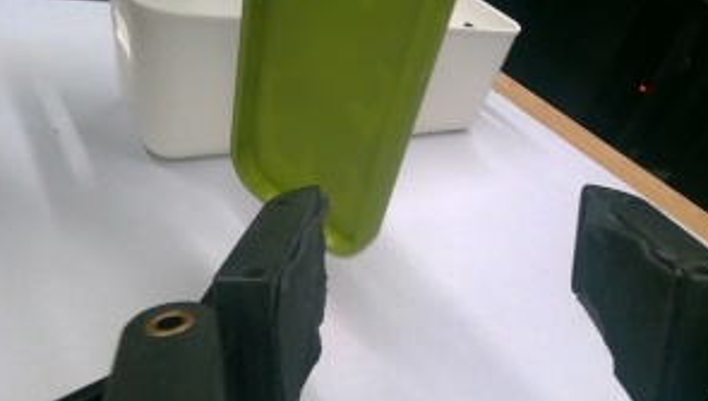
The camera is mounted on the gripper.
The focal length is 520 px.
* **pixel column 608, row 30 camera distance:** 1.43 metres
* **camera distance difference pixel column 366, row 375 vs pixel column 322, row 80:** 0.05 metres
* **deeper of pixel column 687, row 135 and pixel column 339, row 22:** pixel column 687, row 135
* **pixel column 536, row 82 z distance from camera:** 1.64 metres
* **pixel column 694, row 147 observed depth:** 1.89 metres
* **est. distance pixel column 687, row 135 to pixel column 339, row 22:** 2.16 metres
